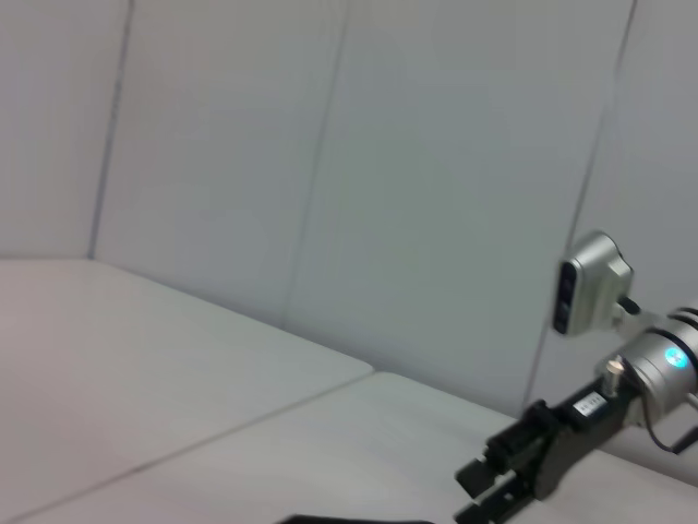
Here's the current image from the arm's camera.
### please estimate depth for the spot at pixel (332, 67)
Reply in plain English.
The estimated depth of the spot at pixel (332, 67) from the camera is 93.2 centimeters.

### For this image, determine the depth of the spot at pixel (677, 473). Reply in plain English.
From the lens, the spot at pixel (677, 473) is about 78.1 centimeters away.

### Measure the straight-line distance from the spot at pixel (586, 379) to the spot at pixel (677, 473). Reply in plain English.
The real-world distance between the spot at pixel (586, 379) and the spot at pixel (677, 473) is approximately 14.3 centimeters.

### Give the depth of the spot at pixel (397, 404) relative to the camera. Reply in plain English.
The camera is separated from the spot at pixel (397, 404) by 80.1 centimeters.

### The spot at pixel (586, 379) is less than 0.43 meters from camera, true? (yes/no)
no

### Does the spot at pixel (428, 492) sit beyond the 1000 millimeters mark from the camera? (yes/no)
no

